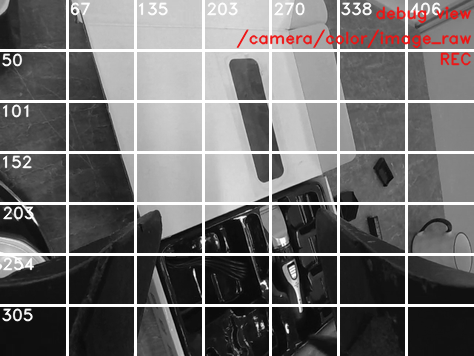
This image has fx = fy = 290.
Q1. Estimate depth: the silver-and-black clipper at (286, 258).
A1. 38 centimetres

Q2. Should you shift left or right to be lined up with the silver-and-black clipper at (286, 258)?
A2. right

